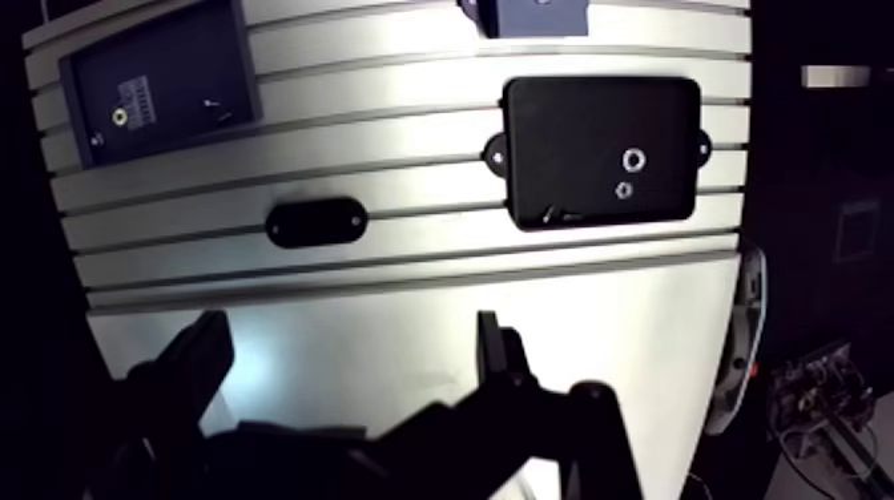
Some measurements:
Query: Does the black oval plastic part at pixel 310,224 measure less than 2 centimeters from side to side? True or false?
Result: false
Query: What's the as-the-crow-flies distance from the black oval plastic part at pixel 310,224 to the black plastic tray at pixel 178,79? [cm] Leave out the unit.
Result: 20.0
